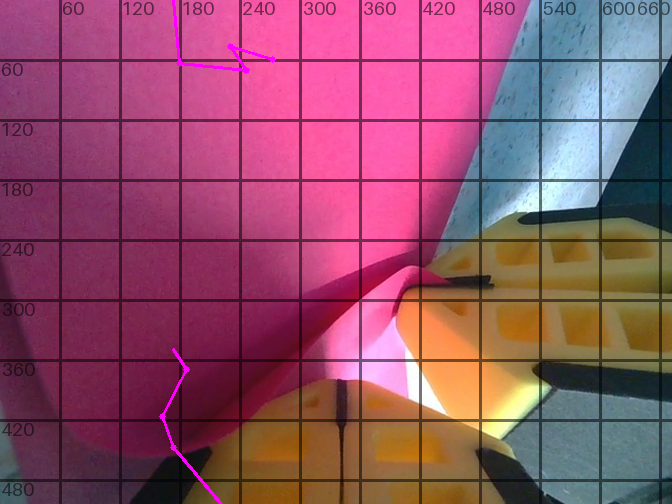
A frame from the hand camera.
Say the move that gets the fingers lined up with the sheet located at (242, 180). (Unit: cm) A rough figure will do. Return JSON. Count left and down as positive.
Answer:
{"left_cm": 1, "down_cm": -6}
